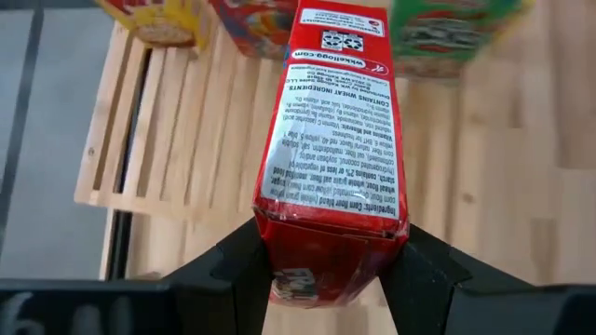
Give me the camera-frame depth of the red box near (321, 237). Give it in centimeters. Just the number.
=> 8
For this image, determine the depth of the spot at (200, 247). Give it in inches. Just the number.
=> 18
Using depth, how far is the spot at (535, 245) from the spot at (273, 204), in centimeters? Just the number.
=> 48
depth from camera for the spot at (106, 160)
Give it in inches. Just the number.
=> 13
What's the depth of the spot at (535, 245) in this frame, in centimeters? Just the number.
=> 41
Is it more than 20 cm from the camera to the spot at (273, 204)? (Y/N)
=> N
